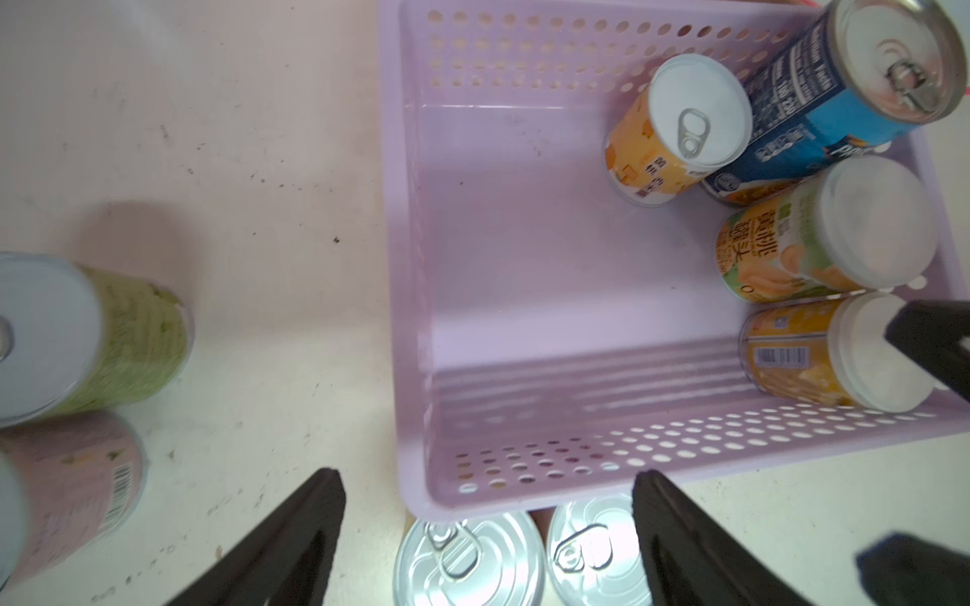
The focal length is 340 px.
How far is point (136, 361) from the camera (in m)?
0.18
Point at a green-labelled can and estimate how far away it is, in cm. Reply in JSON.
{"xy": [131, 342], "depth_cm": 17.3}
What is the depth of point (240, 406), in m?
0.22
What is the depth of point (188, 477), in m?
0.21
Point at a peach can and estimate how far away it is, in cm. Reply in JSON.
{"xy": [760, 258], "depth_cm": 24.1}
